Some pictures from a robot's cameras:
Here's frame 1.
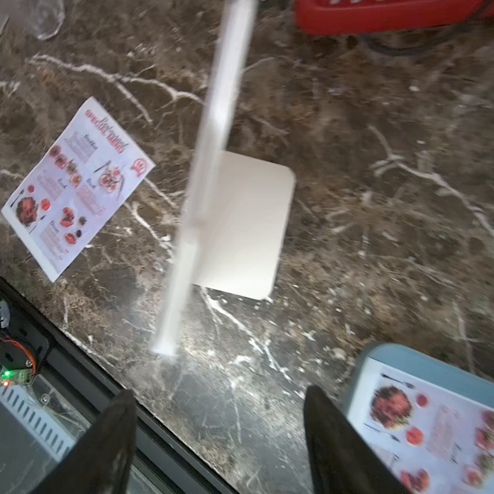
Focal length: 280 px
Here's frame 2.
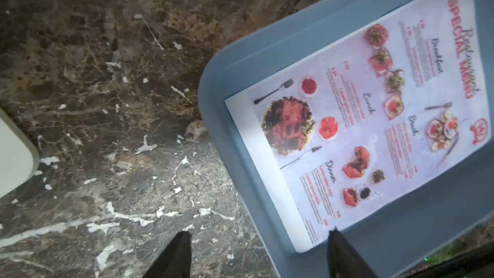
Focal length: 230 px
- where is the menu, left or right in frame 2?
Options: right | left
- right
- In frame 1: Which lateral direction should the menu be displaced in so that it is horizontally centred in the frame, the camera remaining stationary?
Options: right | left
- right
